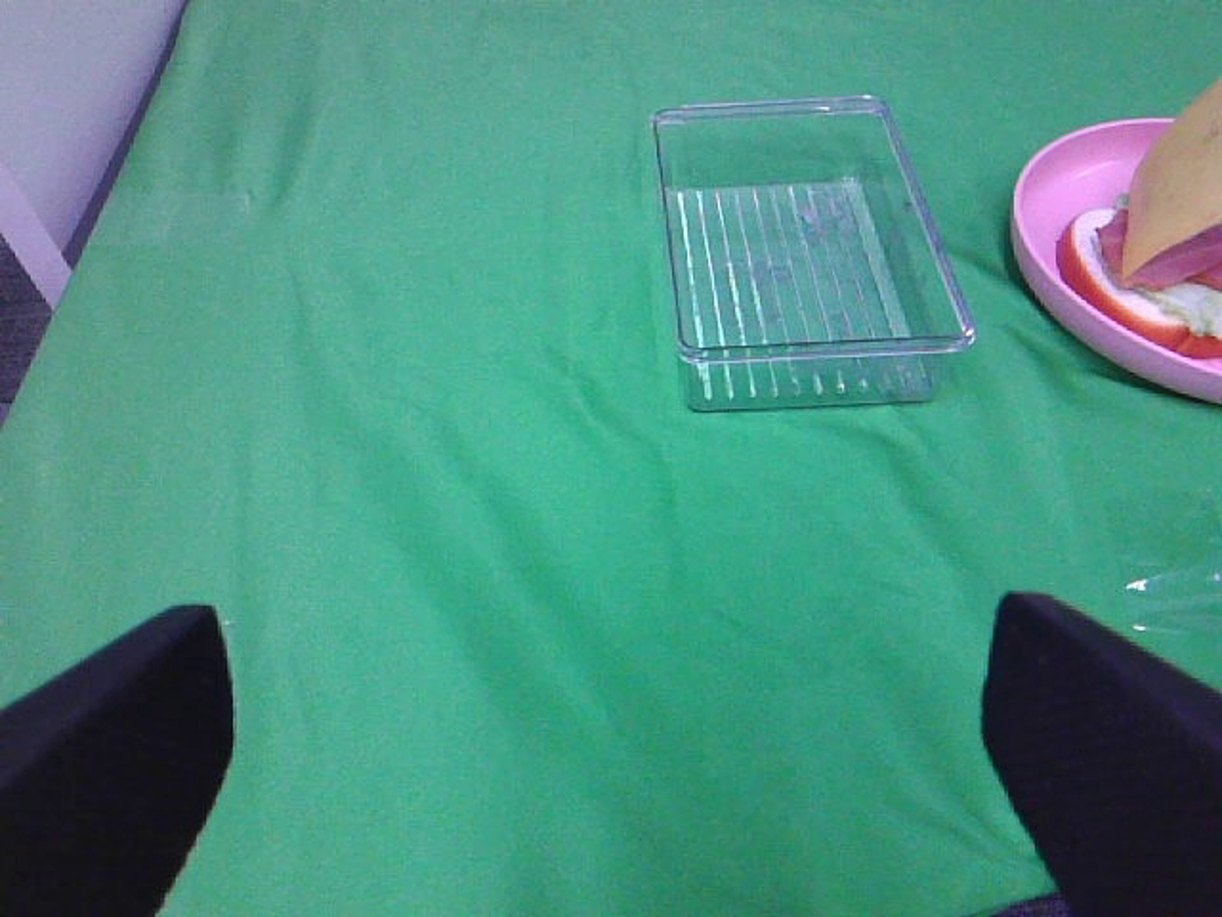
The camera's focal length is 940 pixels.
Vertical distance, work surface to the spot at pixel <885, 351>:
4.4 cm
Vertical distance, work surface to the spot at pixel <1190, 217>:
6.5 cm
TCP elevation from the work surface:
24.3 cm
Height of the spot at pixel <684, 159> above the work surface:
1.5 cm
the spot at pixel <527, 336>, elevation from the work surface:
0.0 cm
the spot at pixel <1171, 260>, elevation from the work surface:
3.9 cm
